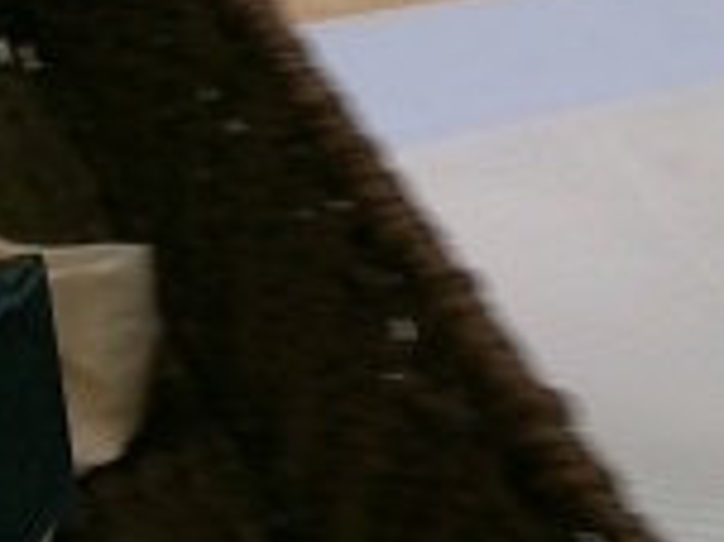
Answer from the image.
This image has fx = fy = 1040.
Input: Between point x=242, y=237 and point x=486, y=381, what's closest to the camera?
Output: point x=486, y=381
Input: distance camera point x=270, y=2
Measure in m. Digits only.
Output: 0.188
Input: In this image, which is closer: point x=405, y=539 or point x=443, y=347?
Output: point x=443, y=347
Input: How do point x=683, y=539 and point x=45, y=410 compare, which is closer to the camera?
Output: point x=45, y=410
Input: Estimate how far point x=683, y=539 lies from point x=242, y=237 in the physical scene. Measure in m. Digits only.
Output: 0.138
